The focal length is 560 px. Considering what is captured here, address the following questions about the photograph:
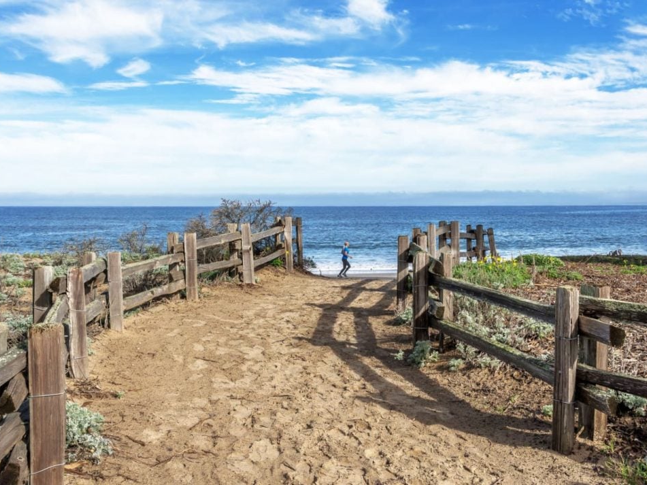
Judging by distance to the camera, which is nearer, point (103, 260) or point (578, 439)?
point (578, 439)

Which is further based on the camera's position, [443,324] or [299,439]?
[443,324]

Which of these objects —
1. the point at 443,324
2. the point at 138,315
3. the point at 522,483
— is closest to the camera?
the point at 522,483

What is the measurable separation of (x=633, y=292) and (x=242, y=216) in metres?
12.6

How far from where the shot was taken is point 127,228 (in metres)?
72.3

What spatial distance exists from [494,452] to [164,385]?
154 inches

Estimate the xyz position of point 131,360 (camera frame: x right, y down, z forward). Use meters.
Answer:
(-2.61, 1.61, 7.67)

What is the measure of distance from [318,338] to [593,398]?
191 inches

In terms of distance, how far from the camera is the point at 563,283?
1116 centimetres

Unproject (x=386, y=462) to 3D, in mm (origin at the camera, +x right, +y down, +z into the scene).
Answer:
(545, 1893, 4826)

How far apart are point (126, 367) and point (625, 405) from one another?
585cm

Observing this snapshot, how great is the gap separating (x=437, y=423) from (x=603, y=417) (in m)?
1.54

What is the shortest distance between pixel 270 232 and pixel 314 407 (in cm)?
1017

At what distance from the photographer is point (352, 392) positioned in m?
6.61

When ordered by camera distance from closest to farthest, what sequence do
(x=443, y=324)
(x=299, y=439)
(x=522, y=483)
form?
(x=522, y=483), (x=299, y=439), (x=443, y=324)

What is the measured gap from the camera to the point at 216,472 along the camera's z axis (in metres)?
4.65

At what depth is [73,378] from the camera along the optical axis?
6.74 metres

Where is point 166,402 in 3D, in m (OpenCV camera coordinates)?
(-1.74, 1.77, 6.23)

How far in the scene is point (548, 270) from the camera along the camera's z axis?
12575 millimetres

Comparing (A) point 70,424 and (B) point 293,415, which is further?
(B) point 293,415

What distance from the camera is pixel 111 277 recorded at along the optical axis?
8695 mm

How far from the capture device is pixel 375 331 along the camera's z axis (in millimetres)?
9428

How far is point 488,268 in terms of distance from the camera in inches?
437
